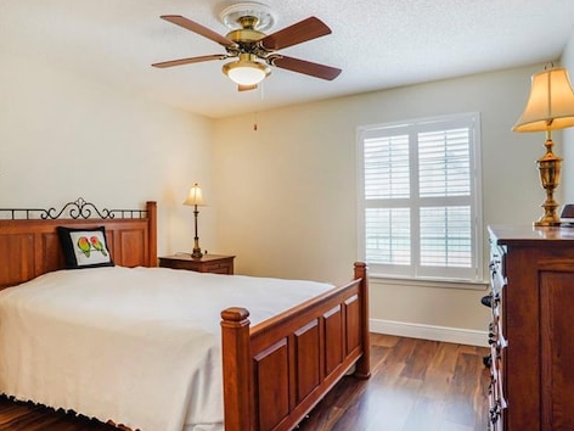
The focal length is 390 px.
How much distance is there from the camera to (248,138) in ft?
16.1

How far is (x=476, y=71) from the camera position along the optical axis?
3648 millimetres

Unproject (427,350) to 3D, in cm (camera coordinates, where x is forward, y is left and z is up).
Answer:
(363, -127, -123)

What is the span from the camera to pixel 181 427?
178 cm

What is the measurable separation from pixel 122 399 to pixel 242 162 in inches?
134

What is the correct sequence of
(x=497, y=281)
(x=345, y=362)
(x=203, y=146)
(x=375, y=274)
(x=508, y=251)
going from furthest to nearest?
(x=203, y=146) > (x=375, y=274) > (x=345, y=362) > (x=497, y=281) > (x=508, y=251)

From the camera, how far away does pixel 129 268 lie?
11.4 feet

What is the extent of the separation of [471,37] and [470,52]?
1.07 feet

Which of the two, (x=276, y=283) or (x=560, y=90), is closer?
(x=560, y=90)

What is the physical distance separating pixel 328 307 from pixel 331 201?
6.58ft

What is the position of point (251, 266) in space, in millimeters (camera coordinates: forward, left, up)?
(4945, 461, -641)

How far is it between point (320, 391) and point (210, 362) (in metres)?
0.95

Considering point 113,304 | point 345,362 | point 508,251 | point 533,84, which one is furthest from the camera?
point 345,362

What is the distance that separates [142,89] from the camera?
3892mm

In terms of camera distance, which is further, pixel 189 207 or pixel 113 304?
pixel 189 207

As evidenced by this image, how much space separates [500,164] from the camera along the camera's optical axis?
12.0 feet

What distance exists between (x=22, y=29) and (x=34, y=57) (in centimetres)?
52

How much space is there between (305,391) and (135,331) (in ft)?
3.34

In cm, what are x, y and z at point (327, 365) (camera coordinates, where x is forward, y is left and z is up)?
(254, -26, -97)

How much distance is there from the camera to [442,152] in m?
3.86

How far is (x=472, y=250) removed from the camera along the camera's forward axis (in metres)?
3.76

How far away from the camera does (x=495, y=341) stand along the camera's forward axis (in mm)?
1840

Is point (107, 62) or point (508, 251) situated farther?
point (107, 62)
